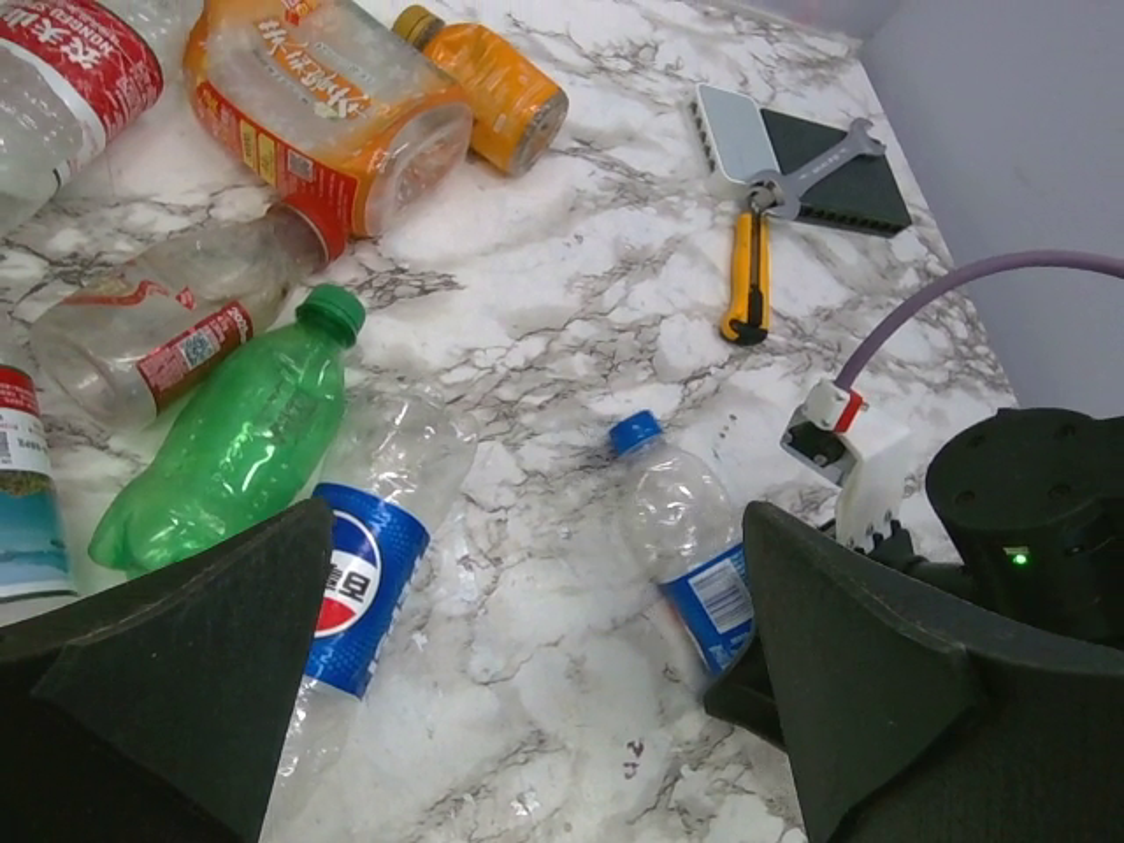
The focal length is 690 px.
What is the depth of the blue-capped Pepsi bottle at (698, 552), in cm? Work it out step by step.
Physical size ≈ 14.1 cm
Endpoints: (615, 425), (750, 631)
Size in the image = √((750 - 615)² + (631 - 425)²) = 246 px
Distance = focal length · physical size / size in the image = 690 · 14.1 / 246 = 39.5 cm
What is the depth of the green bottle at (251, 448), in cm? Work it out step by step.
Physical size ≈ 5.7 cm
Endpoints: (190, 402), (302, 487)
Size in the image = √((302 - 190)² + (487 - 402)²) = 141 px
Distance = focal length · physical size / size in the image = 690 · 5.7 / 141 = 27.9 cm
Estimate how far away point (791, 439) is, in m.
0.328
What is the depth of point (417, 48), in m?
0.437
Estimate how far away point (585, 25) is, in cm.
57.7
